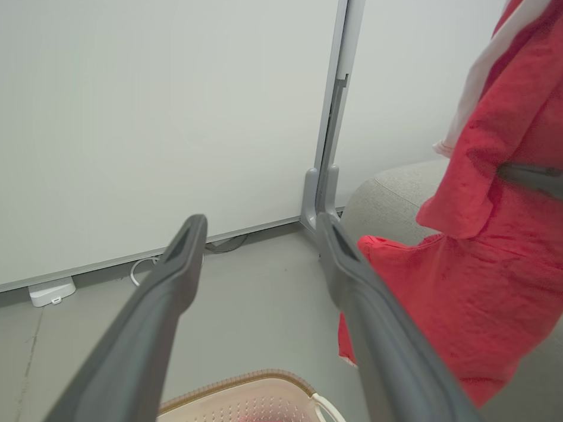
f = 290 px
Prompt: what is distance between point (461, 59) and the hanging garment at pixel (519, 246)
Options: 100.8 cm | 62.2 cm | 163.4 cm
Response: 100.8 cm

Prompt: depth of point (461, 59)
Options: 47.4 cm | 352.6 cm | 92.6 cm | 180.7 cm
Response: 92.6 cm

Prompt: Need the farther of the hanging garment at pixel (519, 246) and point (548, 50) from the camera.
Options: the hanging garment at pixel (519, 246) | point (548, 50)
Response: the hanging garment at pixel (519, 246)

